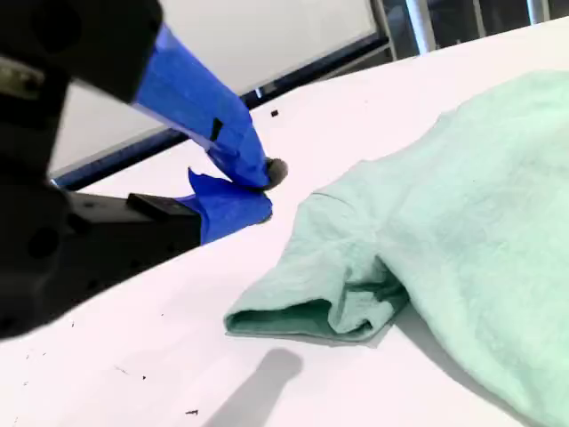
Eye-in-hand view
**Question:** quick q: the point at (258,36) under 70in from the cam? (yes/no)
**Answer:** Yes

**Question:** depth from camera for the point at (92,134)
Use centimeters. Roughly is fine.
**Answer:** 78cm

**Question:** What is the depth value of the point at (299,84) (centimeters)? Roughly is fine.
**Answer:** 100cm

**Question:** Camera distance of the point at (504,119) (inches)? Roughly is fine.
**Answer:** 9in

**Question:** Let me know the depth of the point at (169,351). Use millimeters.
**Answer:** 175mm

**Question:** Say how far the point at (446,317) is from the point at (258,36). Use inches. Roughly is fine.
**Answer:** 37in

